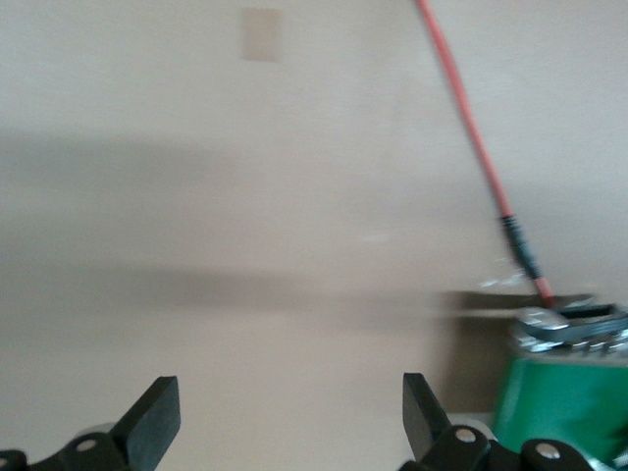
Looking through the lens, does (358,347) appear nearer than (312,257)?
No

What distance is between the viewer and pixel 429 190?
10.82 inches

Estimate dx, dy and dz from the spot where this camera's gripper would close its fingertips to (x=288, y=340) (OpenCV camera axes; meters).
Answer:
(-0.012, 0.016, 0.129)

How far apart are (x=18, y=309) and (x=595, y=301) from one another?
1.471 feet

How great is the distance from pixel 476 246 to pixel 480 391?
0.136 m

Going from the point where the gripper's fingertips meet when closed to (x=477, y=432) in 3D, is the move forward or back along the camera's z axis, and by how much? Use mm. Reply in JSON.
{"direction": "back", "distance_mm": 60}

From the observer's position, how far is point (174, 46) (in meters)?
0.227

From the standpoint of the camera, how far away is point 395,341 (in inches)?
12.10

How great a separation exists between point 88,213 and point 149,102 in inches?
3.26

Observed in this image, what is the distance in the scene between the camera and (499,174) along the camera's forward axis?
0.914 feet

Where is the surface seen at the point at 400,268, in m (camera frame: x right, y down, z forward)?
(0.064, 0.022, 0.289)

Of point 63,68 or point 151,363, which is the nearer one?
point 63,68

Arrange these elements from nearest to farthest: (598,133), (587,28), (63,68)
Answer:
(63,68), (587,28), (598,133)

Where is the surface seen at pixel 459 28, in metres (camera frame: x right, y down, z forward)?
(0.093, -0.137, 0.245)

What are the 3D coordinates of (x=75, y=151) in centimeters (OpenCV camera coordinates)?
(-15.1, -5.5, 23.5)

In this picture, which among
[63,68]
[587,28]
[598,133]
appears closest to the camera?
[63,68]

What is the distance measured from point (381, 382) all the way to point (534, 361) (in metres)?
0.119

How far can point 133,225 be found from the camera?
0.831ft

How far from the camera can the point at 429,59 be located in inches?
9.78

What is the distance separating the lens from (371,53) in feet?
0.796

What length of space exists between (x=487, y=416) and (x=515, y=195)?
20.2cm

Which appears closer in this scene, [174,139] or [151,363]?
[174,139]

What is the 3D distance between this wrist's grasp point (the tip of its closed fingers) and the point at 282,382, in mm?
150

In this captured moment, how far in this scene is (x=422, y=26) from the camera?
0.242 metres

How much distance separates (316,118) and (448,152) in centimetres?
9.7

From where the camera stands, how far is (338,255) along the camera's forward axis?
279 millimetres

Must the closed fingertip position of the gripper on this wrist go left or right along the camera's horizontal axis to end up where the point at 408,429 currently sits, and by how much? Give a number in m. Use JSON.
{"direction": "right", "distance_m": 0.044}
